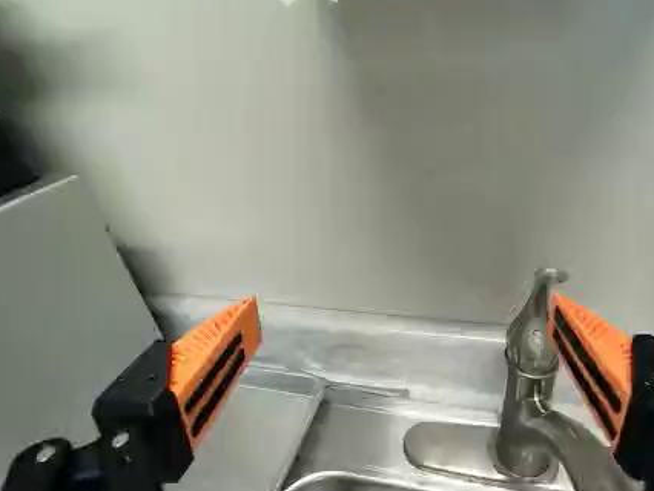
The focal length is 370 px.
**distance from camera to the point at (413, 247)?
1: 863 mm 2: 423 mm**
2: 423 mm

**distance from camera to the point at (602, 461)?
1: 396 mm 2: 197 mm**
2: 197 mm

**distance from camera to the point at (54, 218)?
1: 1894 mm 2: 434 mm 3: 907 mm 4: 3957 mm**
2: 434 mm

